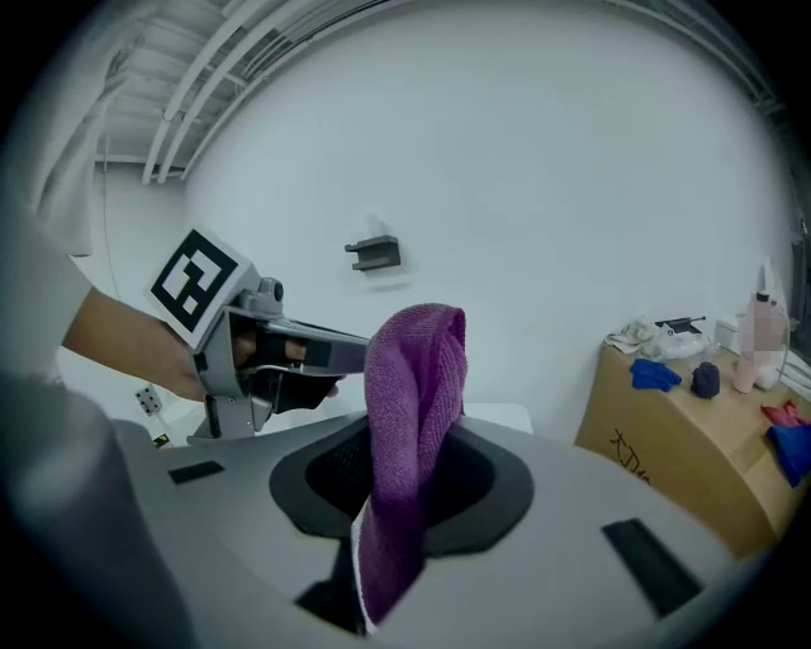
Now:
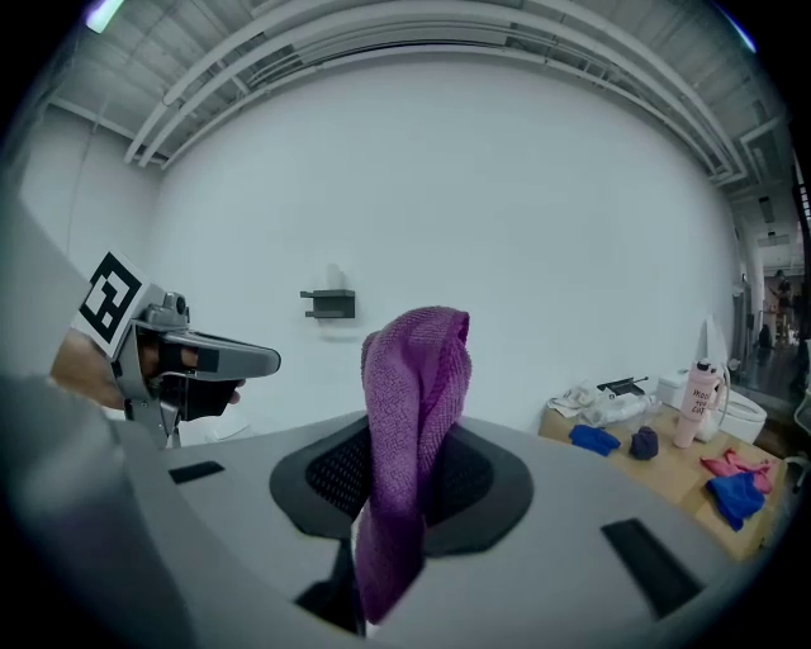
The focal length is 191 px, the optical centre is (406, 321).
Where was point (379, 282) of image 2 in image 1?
[420, 224]
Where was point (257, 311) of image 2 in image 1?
[305, 276]
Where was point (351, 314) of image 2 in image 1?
[397, 261]
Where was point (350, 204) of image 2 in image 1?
[378, 155]
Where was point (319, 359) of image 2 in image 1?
[371, 310]
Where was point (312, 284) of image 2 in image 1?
[354, 237]
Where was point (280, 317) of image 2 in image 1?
[328, 277]
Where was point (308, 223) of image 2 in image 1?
[339, 182]
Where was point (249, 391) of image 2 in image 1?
hidden
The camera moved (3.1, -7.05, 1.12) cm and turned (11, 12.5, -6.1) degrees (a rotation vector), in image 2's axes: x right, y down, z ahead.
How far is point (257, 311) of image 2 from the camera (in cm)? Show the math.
Same point in image 1: (305, 276)
Lens distortion: too large to triangulate
Depth ≈ 68.3 cm
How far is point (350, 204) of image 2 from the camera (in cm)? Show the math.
Same point in image 1: (378, 155)
Lens distortion: too large to triangulate
Depth ≈ 61.9 cm
